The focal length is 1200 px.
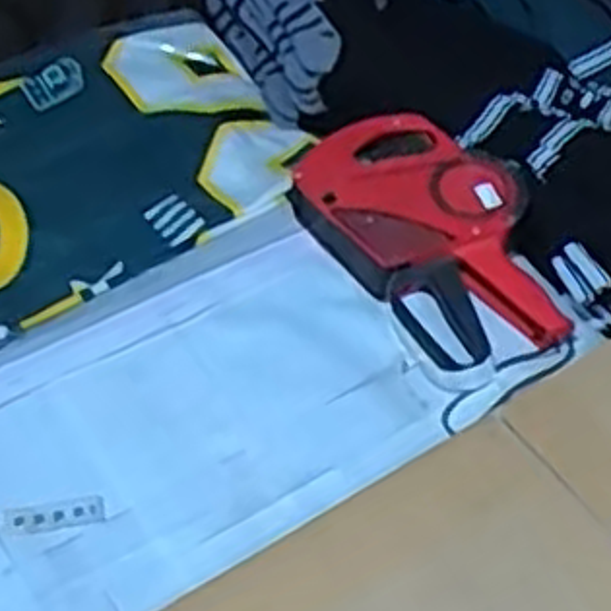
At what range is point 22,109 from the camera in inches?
40.19

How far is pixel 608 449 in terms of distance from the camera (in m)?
0.84

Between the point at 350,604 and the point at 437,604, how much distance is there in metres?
0.05

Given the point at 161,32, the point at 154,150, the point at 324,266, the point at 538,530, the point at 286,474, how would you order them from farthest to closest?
the point at 161,32 → the point at 154,150 → the point at 324,266 → the point at 286,474 → the point at 538,530

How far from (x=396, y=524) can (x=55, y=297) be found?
12.47 inches

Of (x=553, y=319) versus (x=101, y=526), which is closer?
(x=101, y=526)

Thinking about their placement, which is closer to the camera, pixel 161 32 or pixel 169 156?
pixel 169 156

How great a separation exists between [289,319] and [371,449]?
5.00 inches

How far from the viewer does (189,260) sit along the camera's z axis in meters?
0.89

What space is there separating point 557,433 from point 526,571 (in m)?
0.18

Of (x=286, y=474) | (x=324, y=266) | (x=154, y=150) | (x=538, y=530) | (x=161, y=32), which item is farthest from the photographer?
(x=161, y=32)

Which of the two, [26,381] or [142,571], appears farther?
[26,381]

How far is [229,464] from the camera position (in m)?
0.77

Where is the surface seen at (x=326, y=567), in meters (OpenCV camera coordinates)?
(0.013, 0.156, 0.706)

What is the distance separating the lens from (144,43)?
105.1 cm

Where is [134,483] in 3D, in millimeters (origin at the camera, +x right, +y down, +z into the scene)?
(-108, 113, 753)

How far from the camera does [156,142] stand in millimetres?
976

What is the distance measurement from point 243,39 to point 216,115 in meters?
0.09

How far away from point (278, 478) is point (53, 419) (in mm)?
154

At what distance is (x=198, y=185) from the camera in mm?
947

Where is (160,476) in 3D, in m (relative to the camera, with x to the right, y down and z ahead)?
(-0.092, 0.109, 0.757)

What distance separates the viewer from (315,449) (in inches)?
30.40

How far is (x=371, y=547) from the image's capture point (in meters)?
0.71
